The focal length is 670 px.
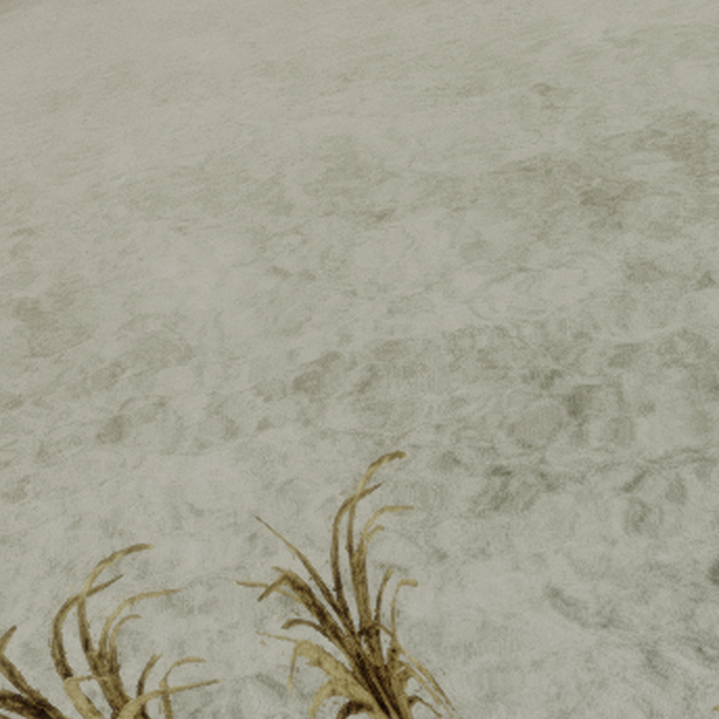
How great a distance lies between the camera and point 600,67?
6.54 m

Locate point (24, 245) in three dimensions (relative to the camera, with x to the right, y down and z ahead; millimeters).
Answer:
(-3287, -1129, 6300)

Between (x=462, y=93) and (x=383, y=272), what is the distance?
284 centimetres

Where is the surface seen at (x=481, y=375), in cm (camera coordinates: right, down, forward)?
(74, 8, 419)

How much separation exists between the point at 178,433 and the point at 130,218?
9.45ft

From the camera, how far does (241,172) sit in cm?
648

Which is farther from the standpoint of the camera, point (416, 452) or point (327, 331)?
point (327, 331)

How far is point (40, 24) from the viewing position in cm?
1140

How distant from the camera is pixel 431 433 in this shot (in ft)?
13.0

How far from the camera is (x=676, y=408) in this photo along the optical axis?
3.78 m

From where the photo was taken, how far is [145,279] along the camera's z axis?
5.55 metres

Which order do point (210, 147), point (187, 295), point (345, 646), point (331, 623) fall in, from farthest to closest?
1. point (210, 147)
2. point (187, 295)
3. point (345, 646)
4. point (331, 623)

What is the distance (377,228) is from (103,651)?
389 cm

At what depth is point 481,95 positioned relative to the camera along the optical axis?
6.62 metres

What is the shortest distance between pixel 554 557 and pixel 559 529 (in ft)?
0.47

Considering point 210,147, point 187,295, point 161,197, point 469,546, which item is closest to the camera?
point 469,546

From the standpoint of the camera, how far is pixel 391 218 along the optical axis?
17.9 ft

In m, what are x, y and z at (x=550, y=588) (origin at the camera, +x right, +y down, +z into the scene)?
(0.88, 1.04, 3.26)

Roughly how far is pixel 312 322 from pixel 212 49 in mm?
6106

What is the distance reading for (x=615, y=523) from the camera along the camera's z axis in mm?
3416

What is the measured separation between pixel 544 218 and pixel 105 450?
3568 millimetres

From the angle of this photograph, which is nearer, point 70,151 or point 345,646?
point 345,646
